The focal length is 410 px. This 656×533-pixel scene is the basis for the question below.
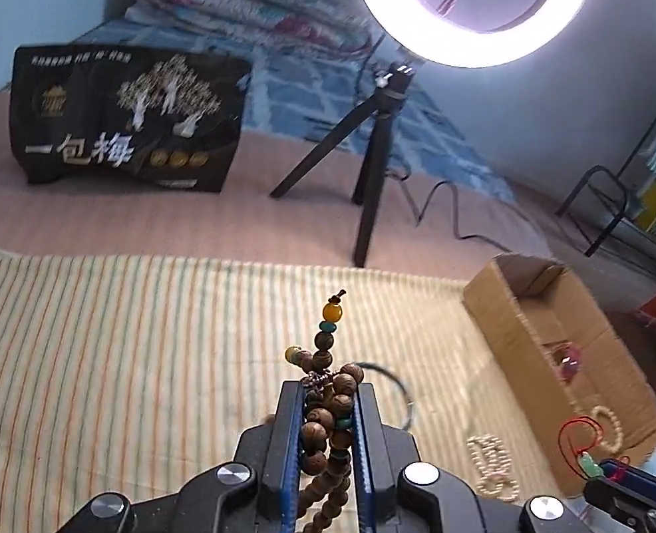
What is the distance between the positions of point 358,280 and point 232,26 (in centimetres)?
89.2

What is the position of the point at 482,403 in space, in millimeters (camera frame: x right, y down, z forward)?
(139, 121, 335)

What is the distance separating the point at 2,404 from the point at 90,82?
0.274 metres

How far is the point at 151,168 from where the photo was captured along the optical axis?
0.358 metres

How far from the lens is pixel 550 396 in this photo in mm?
311

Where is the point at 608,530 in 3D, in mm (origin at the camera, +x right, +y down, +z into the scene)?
(278, 252, 268)

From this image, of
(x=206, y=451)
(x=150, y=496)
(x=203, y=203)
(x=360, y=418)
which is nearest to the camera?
(x=360, y=418)

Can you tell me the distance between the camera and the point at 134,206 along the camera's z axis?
360 millimetres

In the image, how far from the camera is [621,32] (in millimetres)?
1391

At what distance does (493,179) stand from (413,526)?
0.880m

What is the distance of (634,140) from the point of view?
1823 millimetres

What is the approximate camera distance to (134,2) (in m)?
0.831

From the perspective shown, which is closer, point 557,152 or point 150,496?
point 150,496

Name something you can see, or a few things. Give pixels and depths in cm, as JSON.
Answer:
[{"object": "striped cloth", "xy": [56, 377], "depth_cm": 21.5}]

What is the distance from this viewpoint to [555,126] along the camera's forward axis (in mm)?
1791

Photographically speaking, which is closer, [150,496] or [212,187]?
[150,496]

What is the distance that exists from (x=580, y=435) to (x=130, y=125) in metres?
0.482

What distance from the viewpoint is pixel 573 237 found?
1.783 metres
